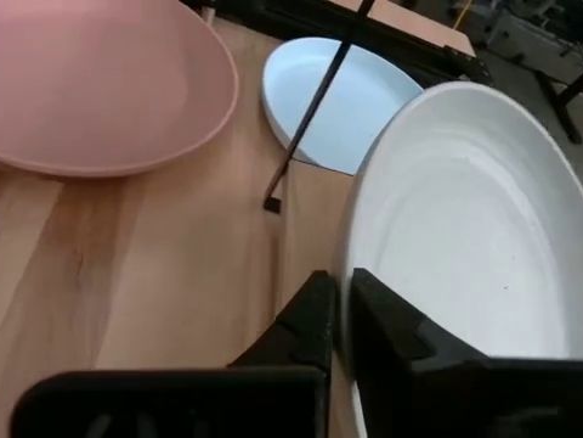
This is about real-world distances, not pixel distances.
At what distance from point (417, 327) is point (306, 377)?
0.136 feet

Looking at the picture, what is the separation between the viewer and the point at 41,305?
0.188 meters

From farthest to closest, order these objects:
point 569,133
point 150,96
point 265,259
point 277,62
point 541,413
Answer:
point 569,133, point 277,62, point 150,96, point 265,259, point 541,413

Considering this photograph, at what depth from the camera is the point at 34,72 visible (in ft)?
0.849

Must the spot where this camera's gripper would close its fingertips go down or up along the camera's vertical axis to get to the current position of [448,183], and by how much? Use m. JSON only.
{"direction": "up", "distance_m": 0.033}

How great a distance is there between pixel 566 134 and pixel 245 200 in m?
2.855

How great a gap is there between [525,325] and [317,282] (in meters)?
0.118

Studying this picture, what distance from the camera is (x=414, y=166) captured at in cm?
14.4

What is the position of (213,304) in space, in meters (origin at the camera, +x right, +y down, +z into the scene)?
(-0.043, 0.047, 0.217)

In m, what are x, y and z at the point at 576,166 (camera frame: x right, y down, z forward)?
(1.660, -0.308, 2.235)

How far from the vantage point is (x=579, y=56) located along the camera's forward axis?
3097 mm

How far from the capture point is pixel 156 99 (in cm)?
28.3

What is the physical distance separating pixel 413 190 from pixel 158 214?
0.501ft

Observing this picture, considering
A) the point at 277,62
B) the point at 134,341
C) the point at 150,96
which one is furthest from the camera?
the point at 277,62

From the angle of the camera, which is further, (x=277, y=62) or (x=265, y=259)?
(x=277, y=62)

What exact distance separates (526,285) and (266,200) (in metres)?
0.160

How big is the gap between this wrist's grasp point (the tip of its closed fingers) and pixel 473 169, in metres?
0.090

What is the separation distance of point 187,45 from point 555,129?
2.744 metres

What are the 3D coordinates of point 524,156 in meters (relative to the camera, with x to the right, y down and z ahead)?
(0.102, -0.027, 0.169)

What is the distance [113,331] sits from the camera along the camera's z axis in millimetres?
193

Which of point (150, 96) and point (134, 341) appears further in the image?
point (150, 96)

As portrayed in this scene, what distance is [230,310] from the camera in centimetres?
21.9

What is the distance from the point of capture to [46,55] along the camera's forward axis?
0.885ft

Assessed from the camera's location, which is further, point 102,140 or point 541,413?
point 102,140

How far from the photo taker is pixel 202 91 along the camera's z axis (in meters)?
0.293

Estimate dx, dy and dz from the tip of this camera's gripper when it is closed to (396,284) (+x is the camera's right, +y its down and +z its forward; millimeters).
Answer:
(22, 4, 26)

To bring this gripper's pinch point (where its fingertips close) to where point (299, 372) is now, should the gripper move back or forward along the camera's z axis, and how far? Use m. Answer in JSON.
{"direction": "back", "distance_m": 0.072}
